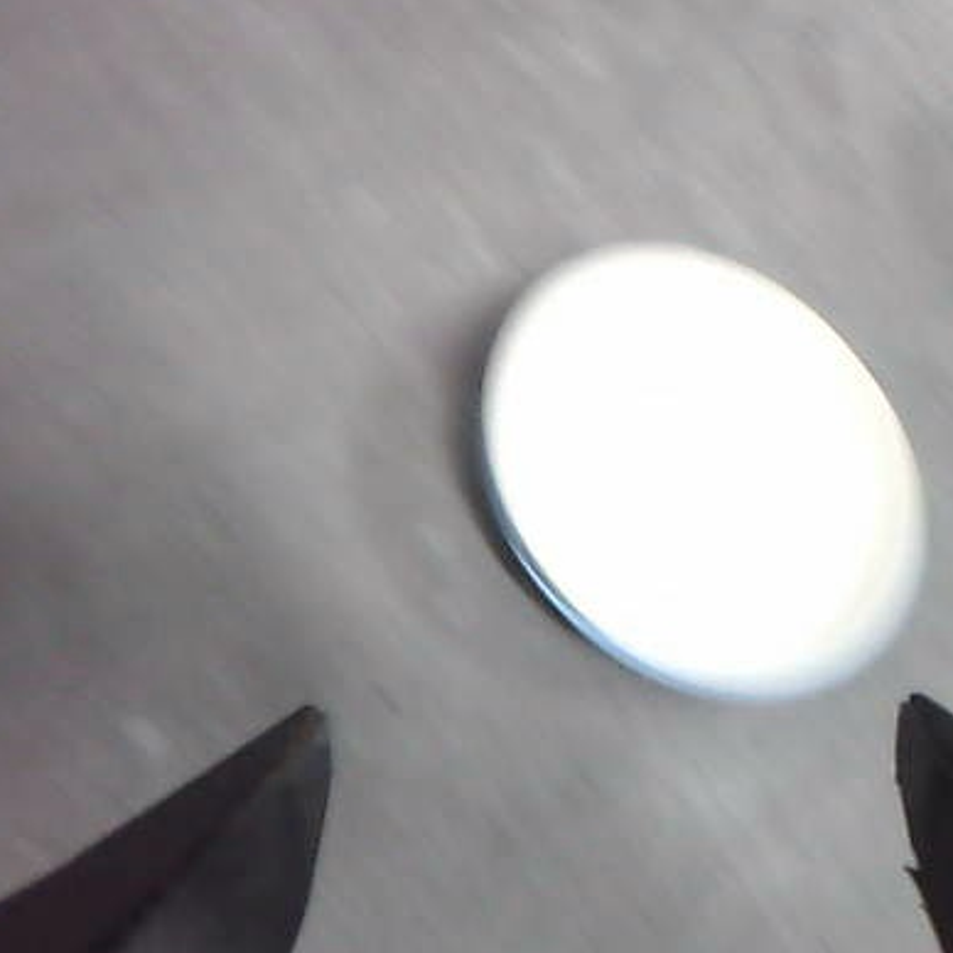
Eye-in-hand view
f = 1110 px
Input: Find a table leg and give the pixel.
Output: I can't tell, because I don't see any table leg.
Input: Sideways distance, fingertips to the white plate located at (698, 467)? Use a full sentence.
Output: Measured left/right from the fingertips, the white plate located at (698, 467) sits 1.4 inches to the right.
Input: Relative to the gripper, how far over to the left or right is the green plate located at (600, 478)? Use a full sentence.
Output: I don't see a green plate.
